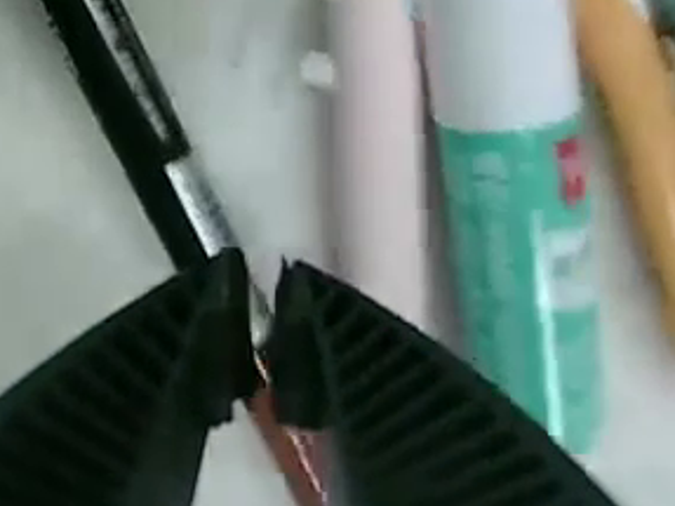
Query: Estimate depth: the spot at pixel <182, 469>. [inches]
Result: 4.4
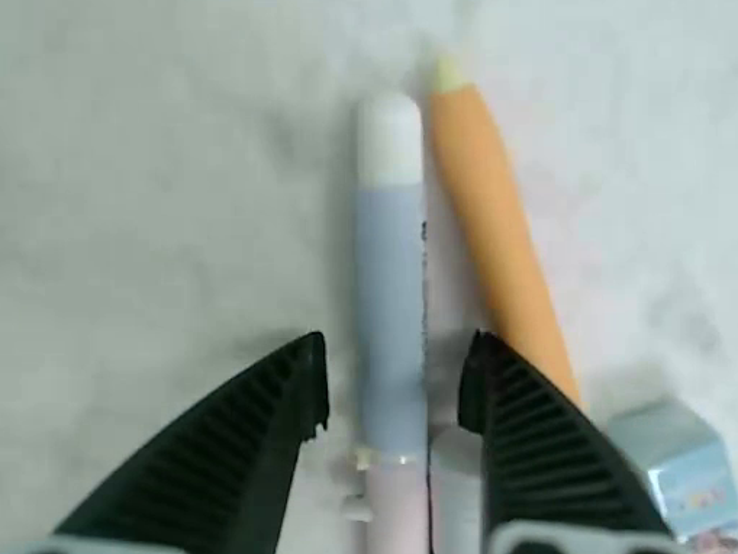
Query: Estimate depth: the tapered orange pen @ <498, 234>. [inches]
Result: 4.6
